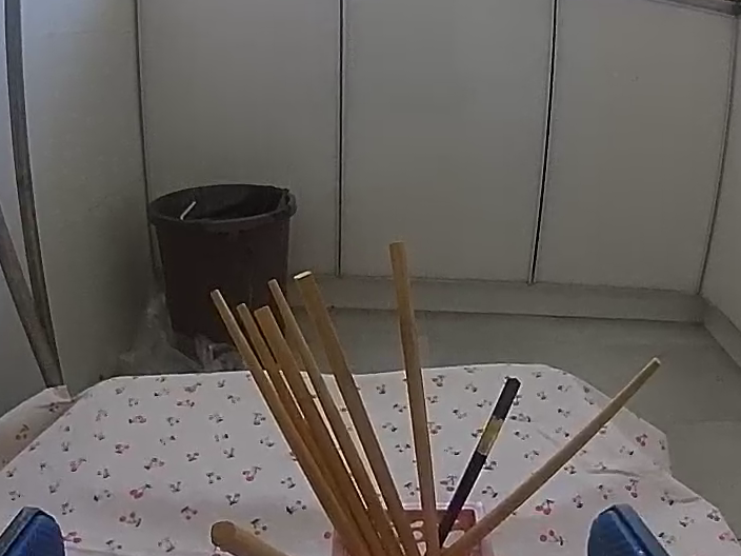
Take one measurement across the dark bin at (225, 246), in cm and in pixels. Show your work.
Physical size ≈ 22.2 cm
Edges: (160, 274), (288, 249)
Size in the image = √((288 − 160)² + (274 − 249)²) = 130 px
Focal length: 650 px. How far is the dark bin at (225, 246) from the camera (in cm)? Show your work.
Depth = focal length × physical size ÷ size in the image = 650 × 22.2 ÷ 130 = 111.0 cm
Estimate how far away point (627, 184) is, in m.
1.191
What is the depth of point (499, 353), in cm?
122.3
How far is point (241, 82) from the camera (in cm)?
116.4
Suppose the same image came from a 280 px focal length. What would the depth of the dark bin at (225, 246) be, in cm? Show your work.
Depth = focal length × physical size ÷ size in the image = 280 × 22.2 ÷ 130 = 47.8 cm
